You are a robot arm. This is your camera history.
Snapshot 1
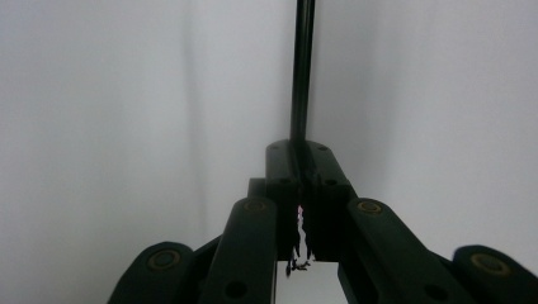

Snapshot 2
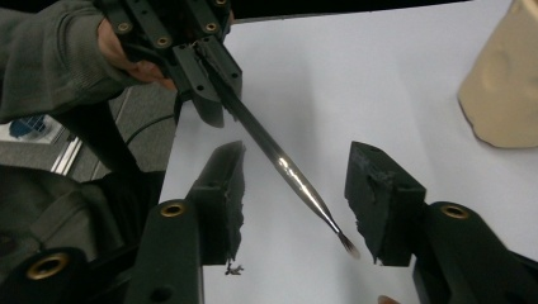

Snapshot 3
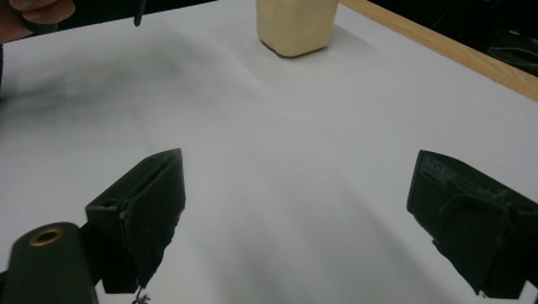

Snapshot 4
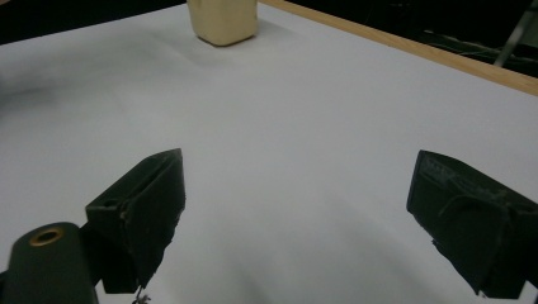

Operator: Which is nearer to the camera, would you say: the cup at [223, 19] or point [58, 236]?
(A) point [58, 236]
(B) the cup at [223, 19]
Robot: A
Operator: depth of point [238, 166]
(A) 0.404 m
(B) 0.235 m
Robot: B
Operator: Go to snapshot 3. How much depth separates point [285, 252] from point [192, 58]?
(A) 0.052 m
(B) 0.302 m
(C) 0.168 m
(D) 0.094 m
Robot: C
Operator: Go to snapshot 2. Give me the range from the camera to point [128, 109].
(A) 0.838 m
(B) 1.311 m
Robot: B
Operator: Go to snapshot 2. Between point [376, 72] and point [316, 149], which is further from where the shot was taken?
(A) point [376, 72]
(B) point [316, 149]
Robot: A
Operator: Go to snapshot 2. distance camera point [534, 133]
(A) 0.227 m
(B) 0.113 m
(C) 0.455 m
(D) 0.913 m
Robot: A
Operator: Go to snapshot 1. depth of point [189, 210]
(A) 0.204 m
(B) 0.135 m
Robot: A
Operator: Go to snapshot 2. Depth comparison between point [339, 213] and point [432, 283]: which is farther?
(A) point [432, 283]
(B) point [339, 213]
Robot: B
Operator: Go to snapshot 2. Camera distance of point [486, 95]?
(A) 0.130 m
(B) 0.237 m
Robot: B
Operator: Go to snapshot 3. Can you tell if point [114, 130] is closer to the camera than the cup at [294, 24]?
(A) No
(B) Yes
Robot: B
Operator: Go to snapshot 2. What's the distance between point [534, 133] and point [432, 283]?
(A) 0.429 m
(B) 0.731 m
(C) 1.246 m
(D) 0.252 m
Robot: D
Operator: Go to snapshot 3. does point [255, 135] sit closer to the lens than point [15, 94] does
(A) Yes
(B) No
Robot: A
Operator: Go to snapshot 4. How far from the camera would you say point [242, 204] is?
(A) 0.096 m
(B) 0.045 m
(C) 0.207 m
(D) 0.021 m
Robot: C
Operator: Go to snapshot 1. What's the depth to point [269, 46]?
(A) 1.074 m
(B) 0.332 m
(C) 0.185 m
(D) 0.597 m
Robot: C
